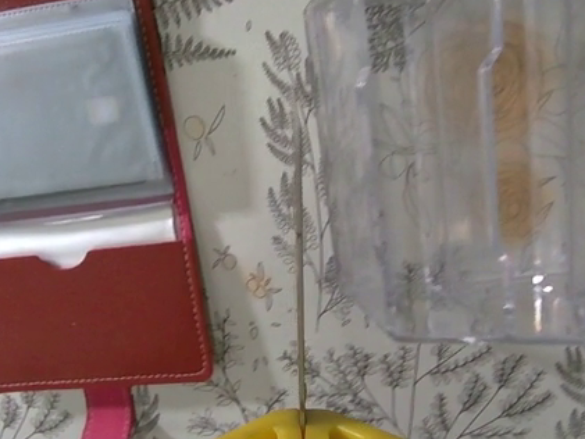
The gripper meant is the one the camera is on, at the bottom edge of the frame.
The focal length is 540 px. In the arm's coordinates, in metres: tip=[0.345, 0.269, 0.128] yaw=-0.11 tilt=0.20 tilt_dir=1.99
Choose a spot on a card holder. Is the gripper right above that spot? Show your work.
Card holder: at (111, 320)
Going straight down, the gripper lands at: (329, 245)
Error right in the image ≈ -0.085 m
Error up in the image ≈ -0.032 m
Image right, in the arm's axes = (cos(yaw), sin(yaw)) = (cos(-0.11), sin(-0.11)) = (0.994, -0.110)
Image up, in the arm's axes = (-sin(yaw), cos(yaw)) = (0.110, 0.994)
Move = error right × image right + error up × image up = -0.085 × (0.994, -0.110) + (-0.032) × (0.110, 0.994) = (-0.088, -0.022) m
New position = tip + move = (0.345, 0.269) + (-0.088, -0.022) = (0.257, 0.247) m
Length of the move = √((-0.088)² + (-0.022)²) = 0.091 m
Lined up (within 0.02 m)? 0.091 ≥ 0.02, so no
